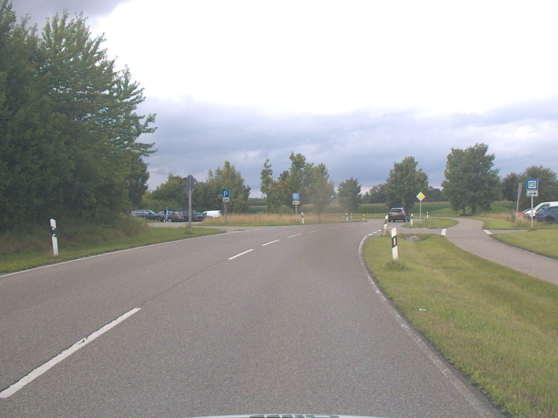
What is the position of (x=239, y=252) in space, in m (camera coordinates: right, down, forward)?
(-1.32, 1.36, 18.65)

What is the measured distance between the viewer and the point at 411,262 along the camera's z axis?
1599 cm

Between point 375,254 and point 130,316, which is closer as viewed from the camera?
point 130,316

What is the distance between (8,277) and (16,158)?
830 cm

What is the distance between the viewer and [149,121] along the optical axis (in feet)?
85.6

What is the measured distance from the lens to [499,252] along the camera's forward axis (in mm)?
20698

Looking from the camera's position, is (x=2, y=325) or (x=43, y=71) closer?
(x=2, y=325)

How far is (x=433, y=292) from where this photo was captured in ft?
33.8

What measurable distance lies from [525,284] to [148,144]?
18.1 metres

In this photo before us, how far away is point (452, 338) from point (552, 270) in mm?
9881

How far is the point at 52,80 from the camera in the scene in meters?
22.4

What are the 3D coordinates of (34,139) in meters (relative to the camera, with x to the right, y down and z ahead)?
(-8.32, -2.26, 18.90)

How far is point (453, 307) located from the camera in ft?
28.3

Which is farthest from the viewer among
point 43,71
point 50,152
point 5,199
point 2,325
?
point 43,71

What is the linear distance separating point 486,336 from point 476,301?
306 cm

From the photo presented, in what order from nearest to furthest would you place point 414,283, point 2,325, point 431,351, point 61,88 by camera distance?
point 431,351
point 2,325
point 414,283
point 61,88

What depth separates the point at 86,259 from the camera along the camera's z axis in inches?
596

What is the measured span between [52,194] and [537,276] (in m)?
16.6

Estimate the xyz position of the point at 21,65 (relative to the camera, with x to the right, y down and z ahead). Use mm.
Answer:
(-9035, -4796, 19466)

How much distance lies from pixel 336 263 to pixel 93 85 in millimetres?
14243

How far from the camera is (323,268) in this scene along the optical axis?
14.2 m

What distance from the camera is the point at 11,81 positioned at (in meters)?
19.3

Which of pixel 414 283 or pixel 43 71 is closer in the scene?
pixel 414 283
